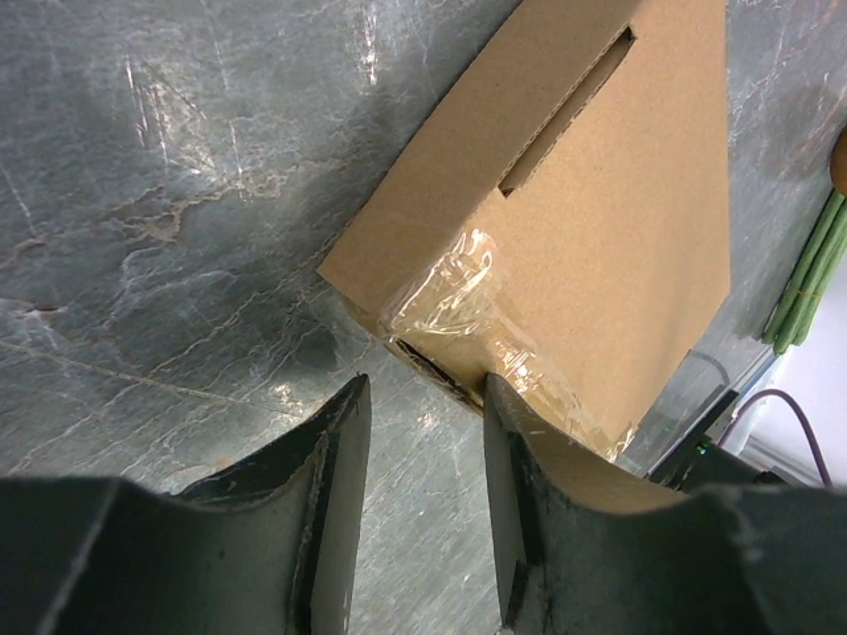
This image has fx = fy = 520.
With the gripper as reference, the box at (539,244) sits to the right.
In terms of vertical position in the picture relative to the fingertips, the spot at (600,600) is further down.
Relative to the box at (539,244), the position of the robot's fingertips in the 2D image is lower.
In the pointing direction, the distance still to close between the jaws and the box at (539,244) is 0.019 m.
